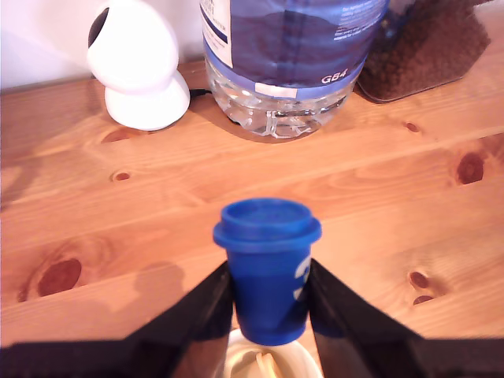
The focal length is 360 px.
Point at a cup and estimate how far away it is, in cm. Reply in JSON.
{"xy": [266, 235], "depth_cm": 9.8}
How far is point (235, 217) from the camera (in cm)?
11.2
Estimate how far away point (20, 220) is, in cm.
33.1
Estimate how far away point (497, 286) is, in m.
0.319
